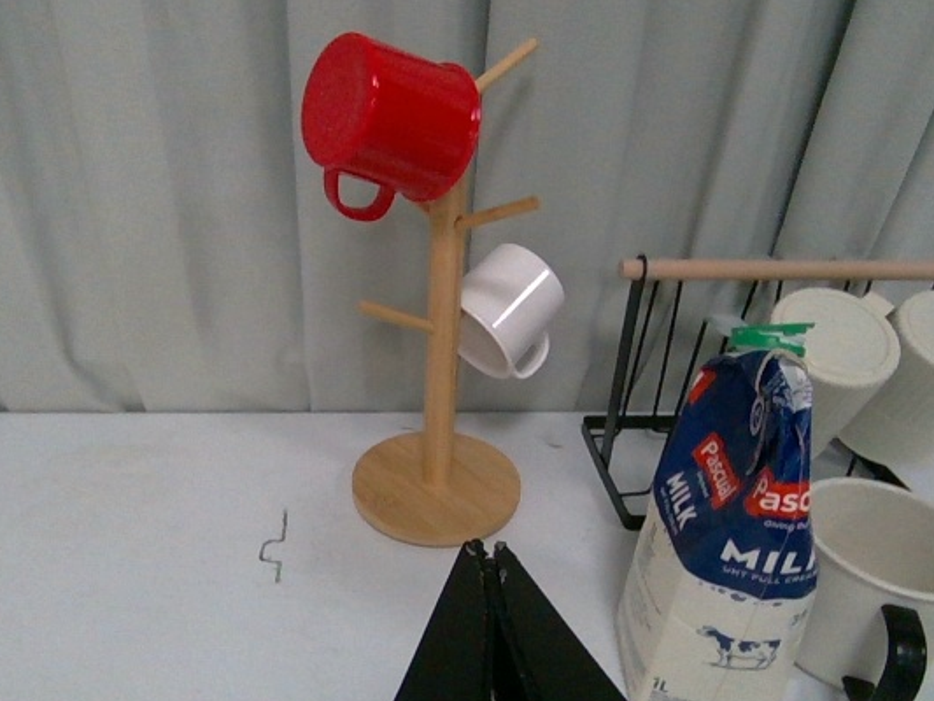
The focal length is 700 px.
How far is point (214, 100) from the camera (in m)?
0.453
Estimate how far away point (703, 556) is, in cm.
30.8
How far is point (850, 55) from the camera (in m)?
0.452
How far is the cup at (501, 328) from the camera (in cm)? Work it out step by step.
Actual span: about 9.1 cm
Edge pixels: (488, 373), (525, 247)
Span in the image = sqrt((525 - 488)^2 + (373 - 247)^2) = 131 px
Distance from the camera = focal length * actual span / span in the image = 700 * 9.1 / 131 = 48.6 cm
